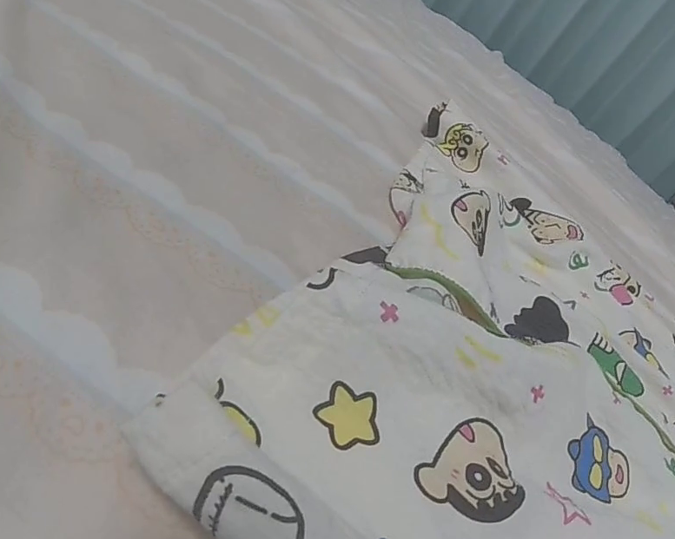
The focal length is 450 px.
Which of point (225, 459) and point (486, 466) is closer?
point (225, 459)

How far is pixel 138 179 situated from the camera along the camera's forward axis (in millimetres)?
184

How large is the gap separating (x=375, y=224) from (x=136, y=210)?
123 millimetres

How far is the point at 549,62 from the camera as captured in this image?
1.314 meters

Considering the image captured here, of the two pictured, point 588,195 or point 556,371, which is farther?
point 588,195

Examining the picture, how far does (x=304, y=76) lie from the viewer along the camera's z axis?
344 mm

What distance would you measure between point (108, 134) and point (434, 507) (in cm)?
20.5

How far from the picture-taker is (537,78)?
4.436ft

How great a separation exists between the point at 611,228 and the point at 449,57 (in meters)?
0.382

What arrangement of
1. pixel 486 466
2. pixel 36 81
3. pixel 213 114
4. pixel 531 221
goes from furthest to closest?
pixel 531 221
pixel 213 114
pixel 36 81
pixel 486 466

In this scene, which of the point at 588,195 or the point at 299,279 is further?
the point at 588,195

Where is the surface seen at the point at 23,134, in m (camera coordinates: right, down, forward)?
(-0.132, -0.061, 0.171)

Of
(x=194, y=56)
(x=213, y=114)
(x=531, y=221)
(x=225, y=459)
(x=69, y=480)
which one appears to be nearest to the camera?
(x=69, y=480)

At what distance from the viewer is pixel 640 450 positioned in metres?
0.200

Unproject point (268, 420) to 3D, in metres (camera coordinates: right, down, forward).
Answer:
(-0.021, 0.045, 0.130)

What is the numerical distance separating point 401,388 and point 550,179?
439mm

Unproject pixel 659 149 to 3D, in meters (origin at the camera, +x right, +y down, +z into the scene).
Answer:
(1.109, -0.461, 1.352)

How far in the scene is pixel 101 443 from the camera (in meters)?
0.105

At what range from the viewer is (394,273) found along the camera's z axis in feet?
0.660

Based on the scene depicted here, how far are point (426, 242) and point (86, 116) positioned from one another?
0.173m

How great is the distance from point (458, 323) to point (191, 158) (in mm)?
143

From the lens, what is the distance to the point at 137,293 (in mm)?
144

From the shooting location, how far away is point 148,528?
0.094 metres
